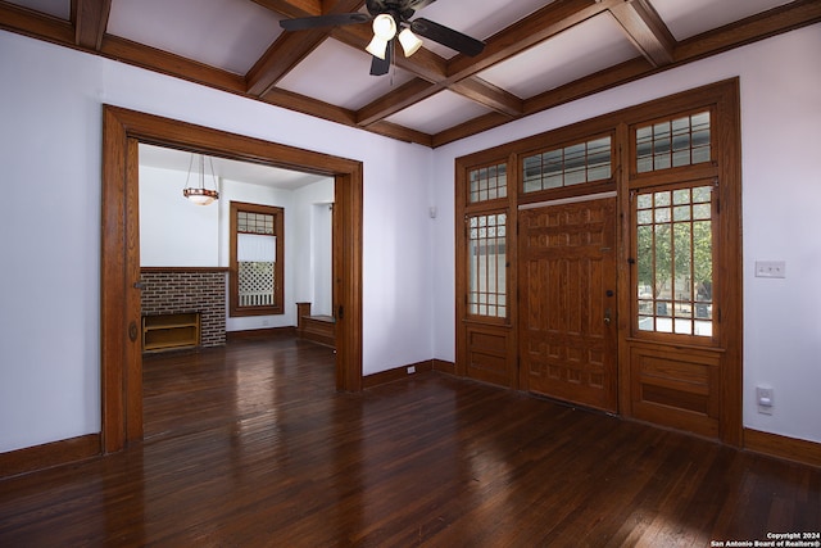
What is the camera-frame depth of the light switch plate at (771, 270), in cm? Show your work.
Edge pixels: (754, 269), (785, 270)
Real size across the view ≈ 22.3 cm
Size in the image = sqrt((785 - 754)^2 + (270 - 269)^2) = 31 px
Focal length ≈ 380 px
Depth = focal length * real size / size in the image = 380 * 22.3 / 31 = 273.4 cm
